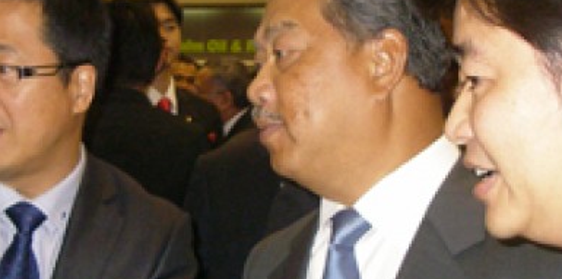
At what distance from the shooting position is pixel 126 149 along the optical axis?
4.18m

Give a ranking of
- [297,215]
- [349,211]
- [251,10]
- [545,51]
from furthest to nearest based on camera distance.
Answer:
[251,10]
[297,215]
[349,211]
[545,51]

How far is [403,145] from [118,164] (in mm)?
2119

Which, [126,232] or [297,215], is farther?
[297,215]

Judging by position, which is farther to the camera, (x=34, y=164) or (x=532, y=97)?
(x=34, y=164)

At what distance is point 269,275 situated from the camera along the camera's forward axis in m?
2.38

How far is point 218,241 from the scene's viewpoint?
3.41m

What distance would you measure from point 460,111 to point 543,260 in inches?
17.4

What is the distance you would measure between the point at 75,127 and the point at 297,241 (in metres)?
0.64

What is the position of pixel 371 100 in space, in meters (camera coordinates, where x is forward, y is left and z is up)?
(2.24, -0.19, 0.08)

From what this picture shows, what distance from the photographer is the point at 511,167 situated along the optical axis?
1.28 metres

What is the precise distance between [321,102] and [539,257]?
598 mm

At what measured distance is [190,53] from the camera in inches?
744

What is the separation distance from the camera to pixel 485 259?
1.92m

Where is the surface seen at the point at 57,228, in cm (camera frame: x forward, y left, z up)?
(250, 53, -21)

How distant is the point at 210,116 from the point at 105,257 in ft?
16.0

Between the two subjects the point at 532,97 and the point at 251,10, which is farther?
the point at 251,10

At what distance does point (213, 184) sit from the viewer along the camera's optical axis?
11.3 ft

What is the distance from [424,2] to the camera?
165 cm

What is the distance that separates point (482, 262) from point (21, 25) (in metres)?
1.25

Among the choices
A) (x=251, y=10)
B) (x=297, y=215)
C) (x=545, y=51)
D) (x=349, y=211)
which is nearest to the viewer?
(x=545, y=51)

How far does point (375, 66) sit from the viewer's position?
2.26m

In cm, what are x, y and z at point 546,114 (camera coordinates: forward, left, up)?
(122, -30, 3)
